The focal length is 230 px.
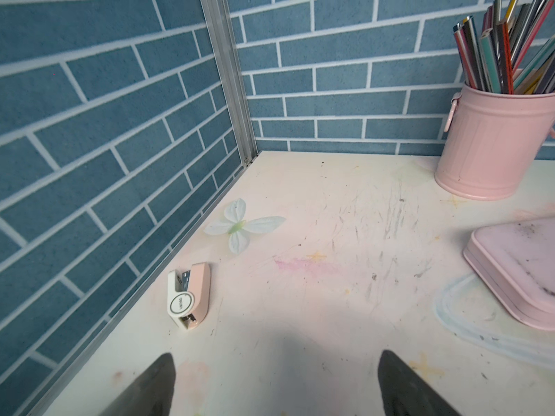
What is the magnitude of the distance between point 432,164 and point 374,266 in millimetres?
231

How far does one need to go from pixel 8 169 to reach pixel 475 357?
42.3 centimetres

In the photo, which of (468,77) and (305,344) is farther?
(468,77)

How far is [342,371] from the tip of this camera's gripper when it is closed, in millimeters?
125

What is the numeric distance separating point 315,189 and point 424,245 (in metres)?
0.17

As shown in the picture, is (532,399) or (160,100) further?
(160,100)

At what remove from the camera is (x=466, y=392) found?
16.0 centimetres

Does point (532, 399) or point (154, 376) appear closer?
point (154, 376)

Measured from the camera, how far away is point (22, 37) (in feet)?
0.71

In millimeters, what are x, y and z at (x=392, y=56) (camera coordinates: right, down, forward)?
(178, -218, 383)

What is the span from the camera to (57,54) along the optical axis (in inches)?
9.47

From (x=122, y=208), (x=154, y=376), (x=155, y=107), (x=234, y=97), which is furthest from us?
(x=234, y=97)

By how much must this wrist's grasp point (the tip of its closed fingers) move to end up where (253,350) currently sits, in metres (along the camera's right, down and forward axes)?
(-0.020, 0.063, 0.114)

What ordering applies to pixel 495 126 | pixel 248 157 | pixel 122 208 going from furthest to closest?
1. pixel 248 157
2. pixel 122 208
3. pixel 495 126

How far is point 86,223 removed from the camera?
271mm

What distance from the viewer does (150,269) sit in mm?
359

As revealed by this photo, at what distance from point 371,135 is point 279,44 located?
0.749 ft

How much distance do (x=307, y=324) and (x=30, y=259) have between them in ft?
0.92

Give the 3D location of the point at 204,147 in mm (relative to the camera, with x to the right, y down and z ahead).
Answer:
(-139, -104, 449)

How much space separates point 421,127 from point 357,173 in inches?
5.59

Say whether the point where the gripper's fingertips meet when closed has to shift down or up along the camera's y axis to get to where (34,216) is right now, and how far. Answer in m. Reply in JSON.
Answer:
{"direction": "up", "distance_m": 0.050}

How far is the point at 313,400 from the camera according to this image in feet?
0.55

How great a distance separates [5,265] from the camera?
21.0 cm

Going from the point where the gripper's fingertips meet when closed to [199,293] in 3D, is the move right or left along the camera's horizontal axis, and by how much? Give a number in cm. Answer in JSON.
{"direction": "left", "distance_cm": 7.8}

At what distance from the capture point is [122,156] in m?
0.30

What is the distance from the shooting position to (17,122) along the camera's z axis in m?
0.21

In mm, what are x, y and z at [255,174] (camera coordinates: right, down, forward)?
(-43, -57, 449)
